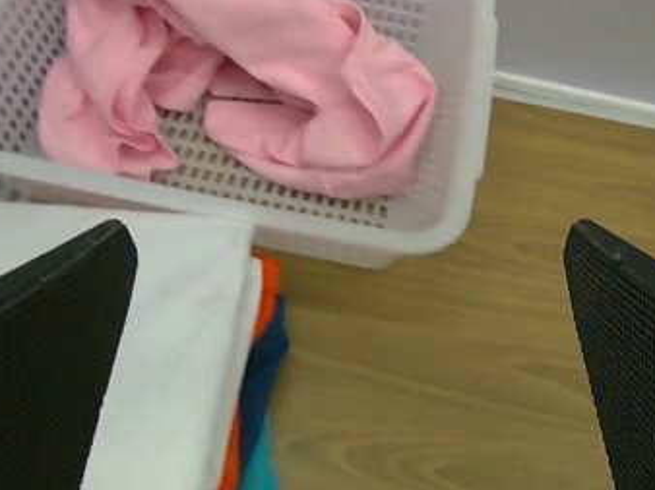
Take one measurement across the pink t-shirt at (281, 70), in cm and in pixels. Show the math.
Actual size ≈ 27.2 cm
Endpoints: (66, 48), (434, 86)
Apparent size = √((434 − 66)² + (86 − 48)²) = 370 px
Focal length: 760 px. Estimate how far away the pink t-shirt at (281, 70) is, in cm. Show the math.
Distance = focal length × actual size / apparent size = 760 × 27.2 / 370 = 55.9 cm
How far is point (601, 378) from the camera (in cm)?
12.8
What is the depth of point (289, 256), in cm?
53.7
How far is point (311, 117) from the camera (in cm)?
58.1
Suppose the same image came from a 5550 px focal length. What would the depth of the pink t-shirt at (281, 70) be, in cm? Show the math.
Distance = focal length × actual size / apparent size = 5550 × 27.2 / 370 = 408.0 cm
